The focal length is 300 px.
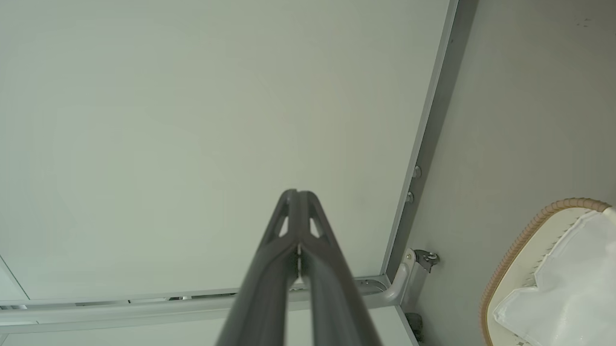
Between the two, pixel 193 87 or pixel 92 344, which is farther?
pixel 92 344

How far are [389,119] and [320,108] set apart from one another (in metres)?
0.177

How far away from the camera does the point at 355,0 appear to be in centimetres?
61.0

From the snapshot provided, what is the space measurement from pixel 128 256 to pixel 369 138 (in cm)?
76.7

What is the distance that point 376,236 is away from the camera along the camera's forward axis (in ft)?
3.157

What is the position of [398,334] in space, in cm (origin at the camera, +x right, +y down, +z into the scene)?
(25.3, 45.8, 84.7)

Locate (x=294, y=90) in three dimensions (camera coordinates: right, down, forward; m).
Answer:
(-0.033, -0.189, 0.684)

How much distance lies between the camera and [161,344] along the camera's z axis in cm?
77.8

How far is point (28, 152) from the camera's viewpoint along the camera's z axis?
629mm

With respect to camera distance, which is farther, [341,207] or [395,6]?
[341,207]

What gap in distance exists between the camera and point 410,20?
0.644 meters

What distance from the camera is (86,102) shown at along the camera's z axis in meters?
0.604

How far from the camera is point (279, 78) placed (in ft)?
2.181

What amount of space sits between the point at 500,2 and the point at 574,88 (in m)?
0.244

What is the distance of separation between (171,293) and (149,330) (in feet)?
0.463

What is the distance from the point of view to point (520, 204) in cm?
58.1

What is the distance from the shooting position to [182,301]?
90.0cm

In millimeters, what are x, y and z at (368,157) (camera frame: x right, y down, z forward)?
(160, -41, 805)

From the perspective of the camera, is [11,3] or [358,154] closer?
[11,3]

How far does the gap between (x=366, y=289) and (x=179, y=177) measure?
27.66 inches

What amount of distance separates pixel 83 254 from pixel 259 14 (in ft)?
2.676
